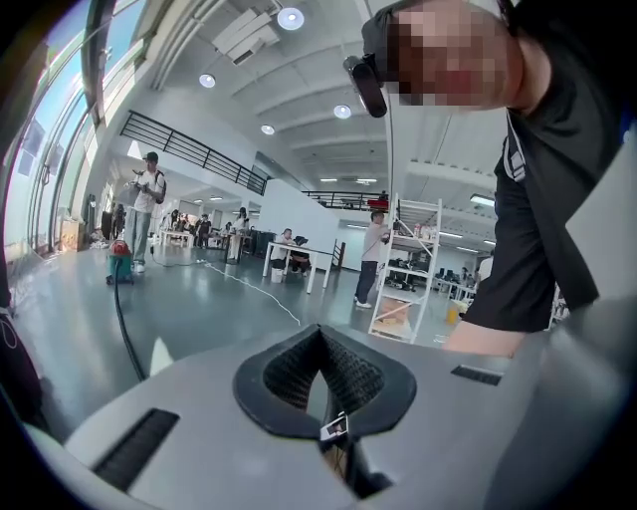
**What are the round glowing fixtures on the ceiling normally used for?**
Lighting the room

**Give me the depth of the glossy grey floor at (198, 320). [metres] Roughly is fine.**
1.0 metres

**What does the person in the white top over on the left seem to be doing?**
Standing and handling something held in front of them

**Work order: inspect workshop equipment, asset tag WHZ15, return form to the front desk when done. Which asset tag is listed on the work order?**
WHZ15

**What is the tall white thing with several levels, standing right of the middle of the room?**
A shelving rack

